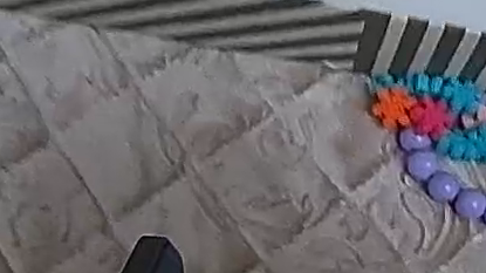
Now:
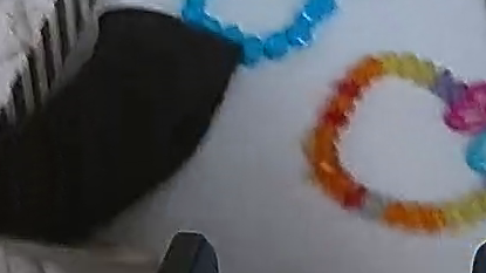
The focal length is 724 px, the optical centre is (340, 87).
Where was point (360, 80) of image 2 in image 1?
out of view
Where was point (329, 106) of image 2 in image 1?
out of view
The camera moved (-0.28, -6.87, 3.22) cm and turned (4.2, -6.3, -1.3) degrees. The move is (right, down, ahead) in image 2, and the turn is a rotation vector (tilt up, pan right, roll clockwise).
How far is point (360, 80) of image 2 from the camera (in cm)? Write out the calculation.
Same point in image 1: out of view, so can't triangulate
Estimated depth ~ 25.1 cm
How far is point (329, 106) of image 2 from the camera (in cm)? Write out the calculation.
Same point in image 1: out of view, so can't triangulate
Estimated depth ~ 24.4 cm
